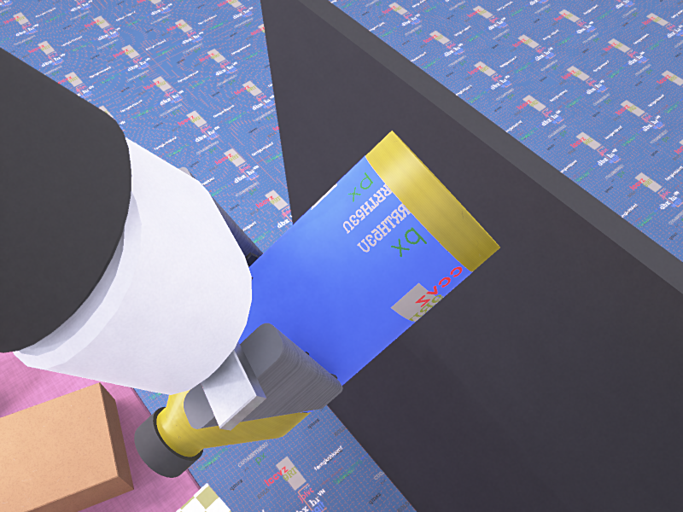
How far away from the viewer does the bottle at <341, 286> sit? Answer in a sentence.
From the viewpoint of this photo, the bottle at <341, 286> is 24.4 centimetres away.
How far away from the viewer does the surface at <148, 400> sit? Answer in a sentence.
From the viewpoint of this photo, the surface at <148, 400> is 147.6 centimetres away.
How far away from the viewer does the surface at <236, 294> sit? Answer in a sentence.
From the viewpoint of this photo, the surface at <236, 294> is 19.4 centimetres away.
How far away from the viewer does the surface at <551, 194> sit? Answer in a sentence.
From the viewpoint of this photo, the surface at <551, 194> is 44.0 centimetres away.
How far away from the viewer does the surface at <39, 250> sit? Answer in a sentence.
From the viewpoint of this photo, the surface at <39, 250> is 14.6 centimetres away.
